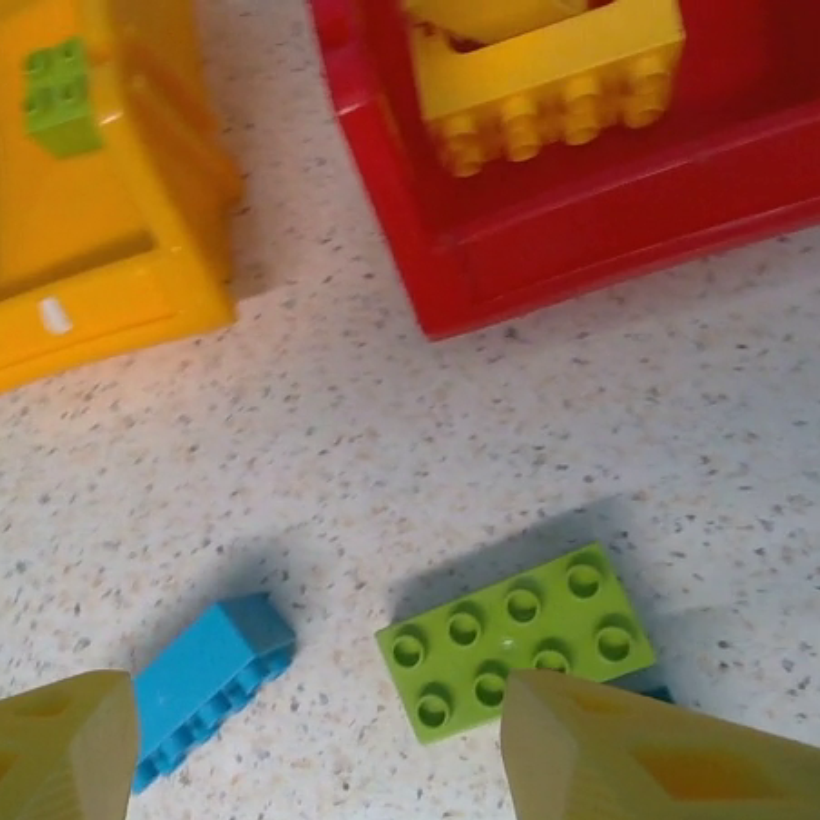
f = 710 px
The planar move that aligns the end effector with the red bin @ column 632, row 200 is 7.2 cm to the right and 5.1 cm up.
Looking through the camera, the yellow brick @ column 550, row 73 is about 17.9 cm away.
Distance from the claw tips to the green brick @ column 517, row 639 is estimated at 10.1 cm.
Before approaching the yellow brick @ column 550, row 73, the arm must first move 6.0 cm to the right and 7.7 cm up.
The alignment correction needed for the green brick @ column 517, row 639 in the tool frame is 5.1 cm to the right and 5.1 cm down.
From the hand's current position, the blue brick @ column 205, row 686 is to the left.
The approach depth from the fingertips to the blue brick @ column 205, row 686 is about 7.7 cm.
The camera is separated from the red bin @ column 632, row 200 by 16.0 cm.
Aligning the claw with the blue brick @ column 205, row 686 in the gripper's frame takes 3.0 cm to the left and 7.5 cm down.
